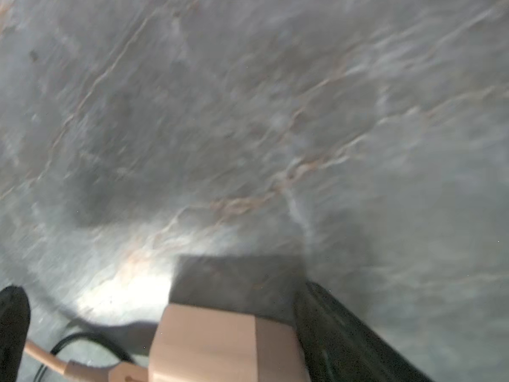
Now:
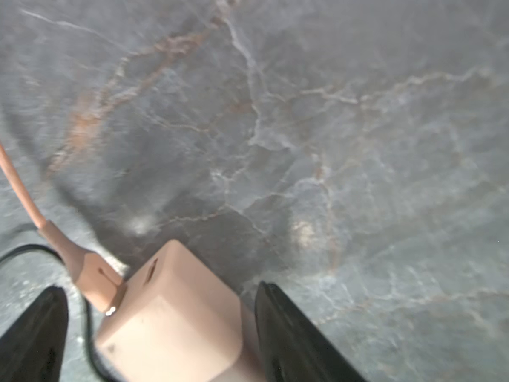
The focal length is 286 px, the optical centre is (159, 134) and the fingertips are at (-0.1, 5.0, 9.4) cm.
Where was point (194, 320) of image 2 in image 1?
out of view
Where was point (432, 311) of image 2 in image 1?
out of view
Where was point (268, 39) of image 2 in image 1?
[328, 215]
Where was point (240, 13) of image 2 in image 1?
[299, 187]
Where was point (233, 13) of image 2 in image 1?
[292, 186]
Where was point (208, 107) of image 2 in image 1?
[262, 266]
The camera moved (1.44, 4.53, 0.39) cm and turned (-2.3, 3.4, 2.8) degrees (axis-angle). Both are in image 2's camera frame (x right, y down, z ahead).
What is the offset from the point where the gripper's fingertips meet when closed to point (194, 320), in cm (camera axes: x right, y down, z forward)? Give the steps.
Same point in image 1: out of view, so can't triangulate
Depth ≈ 8.7 cm
Right of the camera ≈ 1.1 cm
Down from the camera ≈ 5.3 cm
From the fingertips = (right, down, depth) - fingertips = (1.1, 5.3, 8.7) - (-0.1, 5.0, 9.4) = (1.2, 0.3, -0.7) cm
Would closing now pinch that exact spot? yes
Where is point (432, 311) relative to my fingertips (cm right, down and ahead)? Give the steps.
Same point in image 1: out of view, so can't triangulate
Depth ≈ 9.8 cm
Right of the camera ≈ 9.4 cm
Down from the camera ≈ 5.7 cm
From the fingertips = (right, down, depth) - fingertips = (9.4, 5.7, 9.8) - (-0.1, 5.0, 9.4) = (9.5, 0.7, 0.4) cm
Would closing now pinch that exact spot? no
